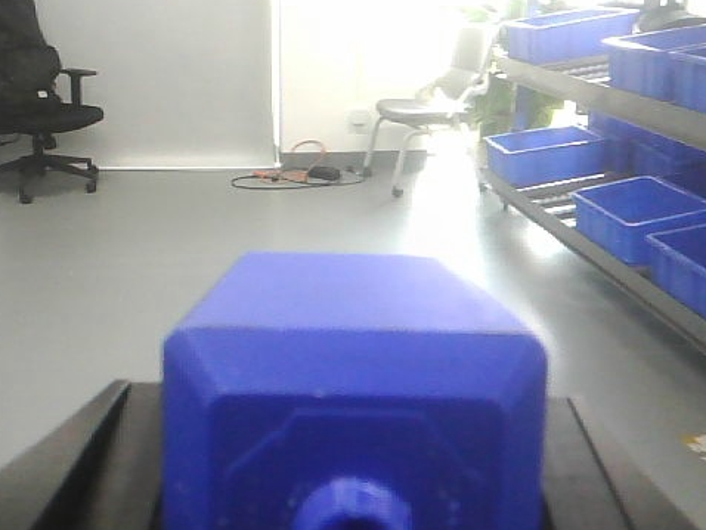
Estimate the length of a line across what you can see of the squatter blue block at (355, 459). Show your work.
Physical size ≈ 4.2 cm
Edge pixels: (163, 457), (543, 461)
Size in the image = √((543 - 163)² + (461 - 457)²) = 380 px
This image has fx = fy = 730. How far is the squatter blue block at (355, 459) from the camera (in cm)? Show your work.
Distance = focal length × physical size / size in the image = 730 × 4.2 / 380 = 8.1 cm
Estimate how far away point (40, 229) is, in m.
3.003
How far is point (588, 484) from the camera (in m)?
0.087
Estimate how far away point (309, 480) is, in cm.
7.4
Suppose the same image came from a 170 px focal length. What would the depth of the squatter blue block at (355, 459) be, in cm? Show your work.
Distance = focal length × physical size / size in the image = 170 × 4.2 / 380 = 1.9 cm
